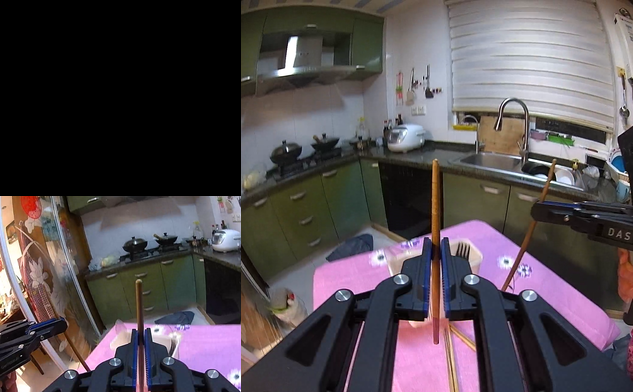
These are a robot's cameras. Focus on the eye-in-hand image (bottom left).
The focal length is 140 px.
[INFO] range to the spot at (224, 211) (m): 1.18
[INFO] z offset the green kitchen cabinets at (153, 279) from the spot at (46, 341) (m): 0.86
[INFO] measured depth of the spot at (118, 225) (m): 1.92
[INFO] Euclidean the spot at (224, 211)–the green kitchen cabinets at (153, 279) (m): 1.29
